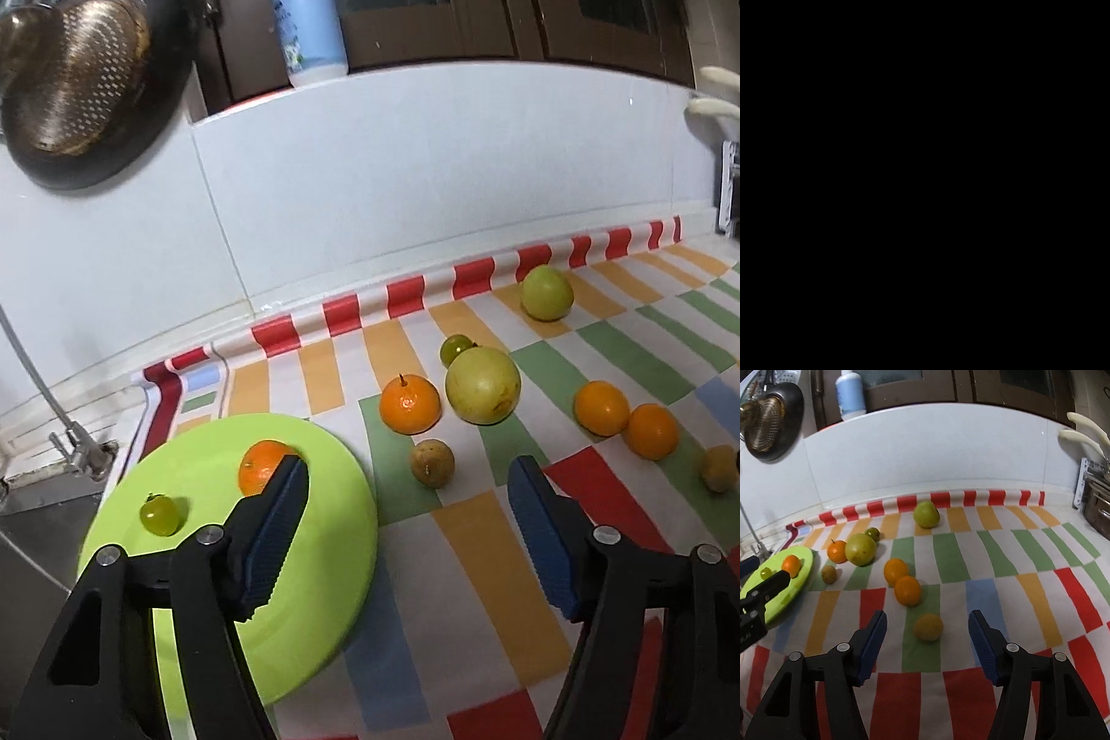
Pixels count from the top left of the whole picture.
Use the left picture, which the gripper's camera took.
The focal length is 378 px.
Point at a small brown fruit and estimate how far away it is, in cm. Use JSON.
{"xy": [431, 462], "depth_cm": 20.4}
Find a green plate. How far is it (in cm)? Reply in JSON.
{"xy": [312, 536], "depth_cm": 18.6}
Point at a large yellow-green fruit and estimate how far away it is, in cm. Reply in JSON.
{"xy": [483, 384], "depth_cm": 22.4}
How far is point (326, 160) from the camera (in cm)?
30.4
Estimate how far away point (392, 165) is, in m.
0.323
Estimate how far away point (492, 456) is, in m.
0.222
